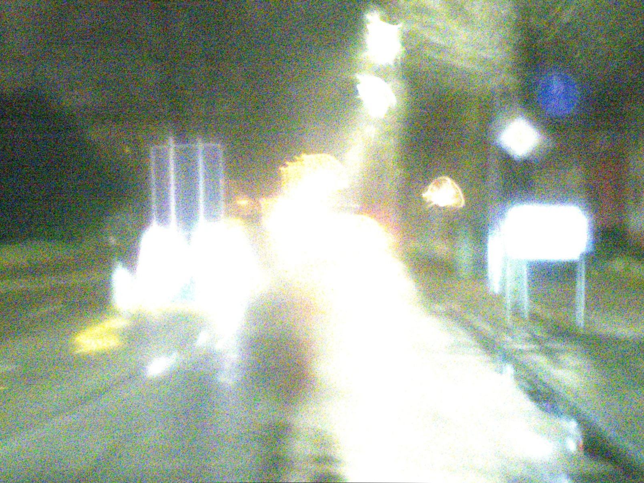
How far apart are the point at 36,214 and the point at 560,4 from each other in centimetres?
3891

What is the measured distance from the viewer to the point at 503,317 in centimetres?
2048

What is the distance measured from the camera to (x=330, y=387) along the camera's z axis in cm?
1343

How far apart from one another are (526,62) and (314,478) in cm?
1146

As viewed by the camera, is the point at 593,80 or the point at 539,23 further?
the point at 539,23

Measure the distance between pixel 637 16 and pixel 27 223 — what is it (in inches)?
1554

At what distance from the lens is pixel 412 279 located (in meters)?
18.9

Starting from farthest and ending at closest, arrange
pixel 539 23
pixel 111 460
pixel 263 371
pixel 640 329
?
1. pixel 263 371
2. pixel 539 23
3. pixel 640 329
4. pixel 111 460

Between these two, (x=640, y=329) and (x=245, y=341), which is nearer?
(x=640, y=329)

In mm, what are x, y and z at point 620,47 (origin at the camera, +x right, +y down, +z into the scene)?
(4062, -2630, 18841)

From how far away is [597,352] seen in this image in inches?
618

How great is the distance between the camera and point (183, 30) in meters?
44.0

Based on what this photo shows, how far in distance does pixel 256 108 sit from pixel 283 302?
355cm

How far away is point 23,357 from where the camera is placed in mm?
15595

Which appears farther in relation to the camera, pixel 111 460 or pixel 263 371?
pixel 263 371

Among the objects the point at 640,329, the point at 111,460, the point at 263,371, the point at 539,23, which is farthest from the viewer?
the point at 263,371

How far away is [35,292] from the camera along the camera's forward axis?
29807 millimetres

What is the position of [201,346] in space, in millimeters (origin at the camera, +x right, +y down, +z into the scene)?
(-2198, 1909, 25159)

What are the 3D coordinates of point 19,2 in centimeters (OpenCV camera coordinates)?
(-1185, -932, 5382)

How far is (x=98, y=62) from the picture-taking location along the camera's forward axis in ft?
139

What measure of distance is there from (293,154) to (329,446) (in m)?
15.4

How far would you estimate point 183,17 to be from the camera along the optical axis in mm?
43644

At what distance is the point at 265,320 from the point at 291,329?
1.70ft
